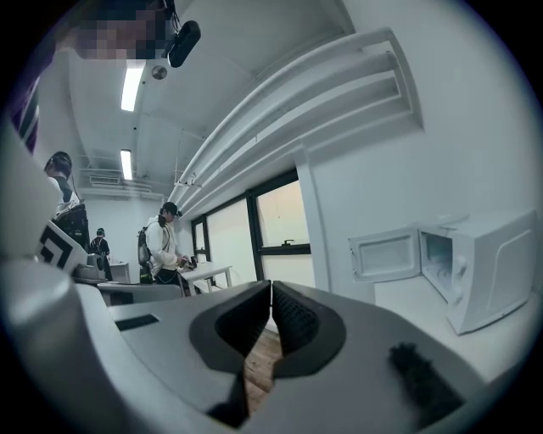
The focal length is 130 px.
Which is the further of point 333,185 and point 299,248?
point 299,248

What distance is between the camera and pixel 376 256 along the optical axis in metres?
0.520

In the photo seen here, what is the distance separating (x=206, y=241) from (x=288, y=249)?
2.281m

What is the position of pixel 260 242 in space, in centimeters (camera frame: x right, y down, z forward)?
(-16.3, 35.2, 174.8)

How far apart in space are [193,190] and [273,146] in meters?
1.675

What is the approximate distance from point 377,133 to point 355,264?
0.903 metres

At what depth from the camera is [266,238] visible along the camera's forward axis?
5.561ft

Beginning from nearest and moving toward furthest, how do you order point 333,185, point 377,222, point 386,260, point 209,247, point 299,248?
point 386,260
point 377,222
point 333,185
point 299,248
point 209,247

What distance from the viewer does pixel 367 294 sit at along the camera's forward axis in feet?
2.327

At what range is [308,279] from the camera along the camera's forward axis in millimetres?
1277

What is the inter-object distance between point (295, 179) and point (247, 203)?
815 mm

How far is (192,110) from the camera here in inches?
60.42

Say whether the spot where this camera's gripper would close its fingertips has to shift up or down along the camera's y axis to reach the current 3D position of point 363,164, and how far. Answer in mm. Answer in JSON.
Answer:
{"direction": "up", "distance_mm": 429}

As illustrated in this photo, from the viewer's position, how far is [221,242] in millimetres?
2463

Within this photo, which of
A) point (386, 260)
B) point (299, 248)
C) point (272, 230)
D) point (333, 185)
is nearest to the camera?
point (386, 260)

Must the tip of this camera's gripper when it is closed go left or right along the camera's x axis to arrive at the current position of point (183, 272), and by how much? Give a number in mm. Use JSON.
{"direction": "left", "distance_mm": 1169}

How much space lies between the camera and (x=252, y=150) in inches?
50.27

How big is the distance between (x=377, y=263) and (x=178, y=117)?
10.110ft

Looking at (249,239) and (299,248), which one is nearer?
(299,248)

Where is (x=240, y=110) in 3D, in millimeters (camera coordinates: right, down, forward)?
(-237, -792, 771)

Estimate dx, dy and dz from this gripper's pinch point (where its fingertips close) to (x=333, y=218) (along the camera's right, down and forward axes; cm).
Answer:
(46.1, -4.7, 79.0)

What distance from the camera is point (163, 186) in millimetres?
3440

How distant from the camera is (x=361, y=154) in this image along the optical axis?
0.754 meters

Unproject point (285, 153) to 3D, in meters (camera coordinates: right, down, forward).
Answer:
(0.121, -0.607, 1.124)

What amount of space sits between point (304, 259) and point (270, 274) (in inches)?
22.44

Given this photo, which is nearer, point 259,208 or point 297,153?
point 297,153

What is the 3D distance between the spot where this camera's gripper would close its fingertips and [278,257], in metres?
1.499
